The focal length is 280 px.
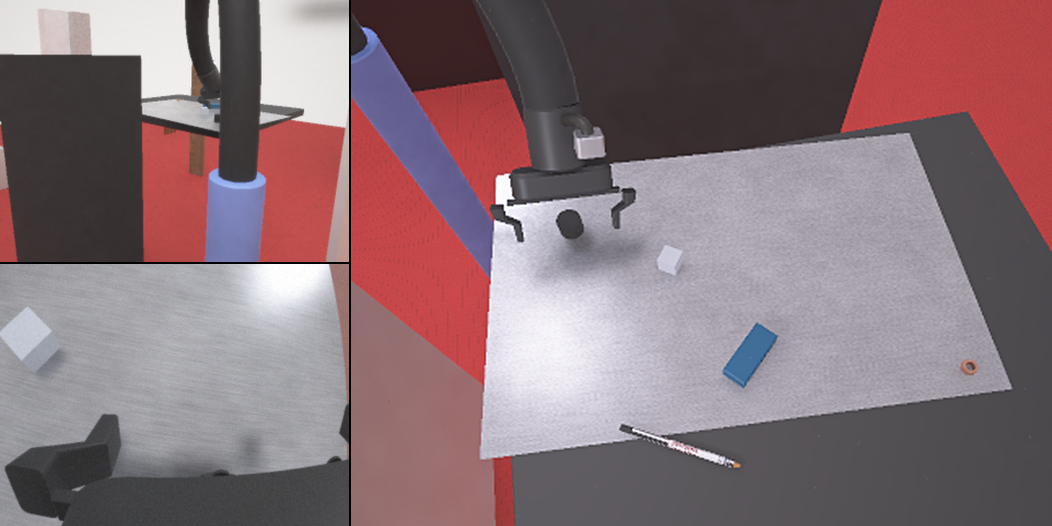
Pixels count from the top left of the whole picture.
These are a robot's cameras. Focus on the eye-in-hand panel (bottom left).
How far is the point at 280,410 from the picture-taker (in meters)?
0.18

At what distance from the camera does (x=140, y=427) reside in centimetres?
16.6

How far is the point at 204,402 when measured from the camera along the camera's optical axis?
175 mm

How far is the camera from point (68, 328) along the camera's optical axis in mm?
171

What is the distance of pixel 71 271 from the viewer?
0.590 ft

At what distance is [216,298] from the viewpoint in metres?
0.19

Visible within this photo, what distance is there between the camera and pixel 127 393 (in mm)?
169

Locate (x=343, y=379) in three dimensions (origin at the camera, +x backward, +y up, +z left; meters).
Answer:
(-0.198, 0.007, -0.136)

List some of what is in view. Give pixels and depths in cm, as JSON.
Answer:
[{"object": "cube", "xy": [30, 339], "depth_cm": 14.1}]

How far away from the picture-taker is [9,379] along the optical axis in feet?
0.52

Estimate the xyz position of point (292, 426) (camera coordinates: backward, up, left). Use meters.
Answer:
(-0.182, -0.024, -0.080)
